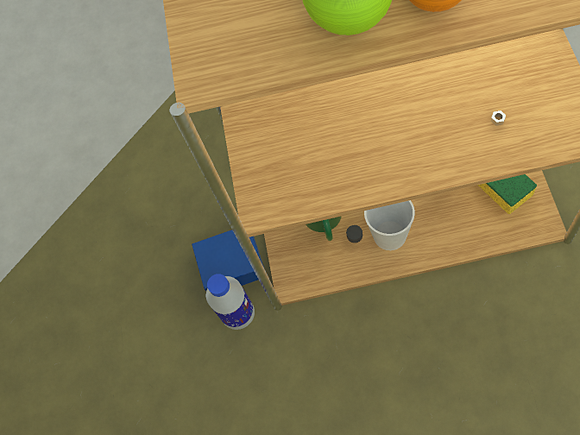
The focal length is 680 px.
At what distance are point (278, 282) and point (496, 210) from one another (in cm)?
37.6

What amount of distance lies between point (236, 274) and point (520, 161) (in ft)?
1.565

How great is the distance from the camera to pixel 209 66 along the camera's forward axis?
61.7 centimetres

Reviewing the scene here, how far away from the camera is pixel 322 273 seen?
1101mm

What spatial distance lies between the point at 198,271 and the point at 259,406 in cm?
24.7

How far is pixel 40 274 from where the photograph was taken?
46.63 inches

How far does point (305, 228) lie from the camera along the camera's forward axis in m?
1.140

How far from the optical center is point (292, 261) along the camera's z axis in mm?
1118

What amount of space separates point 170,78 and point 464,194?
61.92 inches

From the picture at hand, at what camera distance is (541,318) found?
1.029 m

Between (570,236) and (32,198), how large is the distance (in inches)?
71.28

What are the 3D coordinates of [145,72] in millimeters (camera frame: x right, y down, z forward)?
(-516, -520, 2478)

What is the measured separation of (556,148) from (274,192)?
357mm

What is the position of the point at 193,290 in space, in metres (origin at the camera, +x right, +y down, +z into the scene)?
(-0.157, 0.120, 1.131)

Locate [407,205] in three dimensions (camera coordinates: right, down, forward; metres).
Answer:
(0.182, -0.018, 1.051)

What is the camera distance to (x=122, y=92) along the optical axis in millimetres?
2451

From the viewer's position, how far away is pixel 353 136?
0.884m

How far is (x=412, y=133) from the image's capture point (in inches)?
34.40
